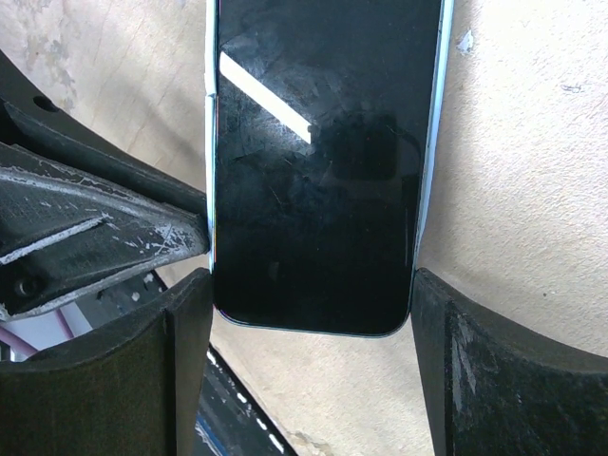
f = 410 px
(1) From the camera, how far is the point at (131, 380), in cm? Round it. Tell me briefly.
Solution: The camera sees the point at (131, 380) at a depth of 8 centimeters.
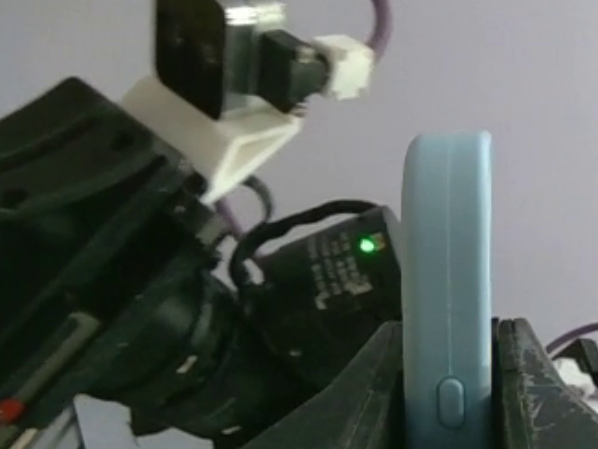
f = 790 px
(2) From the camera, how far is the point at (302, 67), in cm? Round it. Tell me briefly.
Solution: The camera sees the point at (302, 67) at a depth of 25 centimeters.
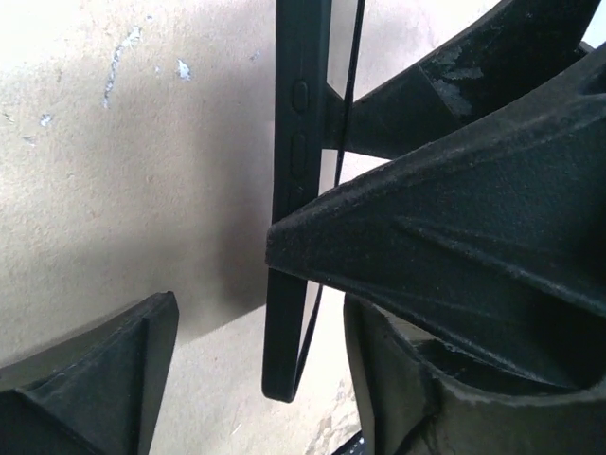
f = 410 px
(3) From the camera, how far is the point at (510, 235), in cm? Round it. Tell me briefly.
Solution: The camera sees the point at (510, 235) at a depth of 9 centimeters.
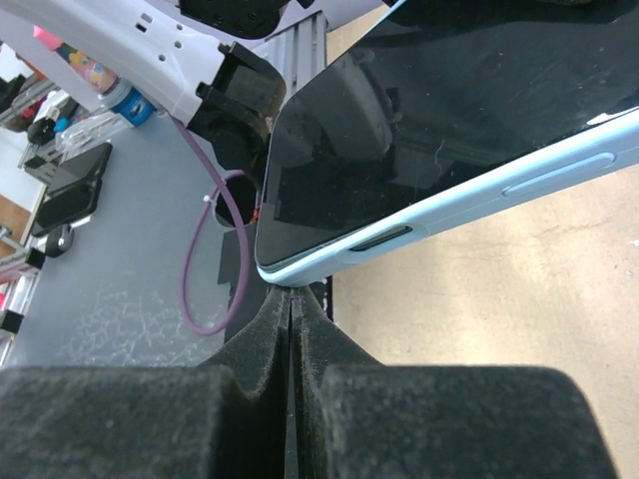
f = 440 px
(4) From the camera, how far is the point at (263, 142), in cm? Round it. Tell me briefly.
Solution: The camera sees the point at (263, 142) at a depth of 38 centimeters.
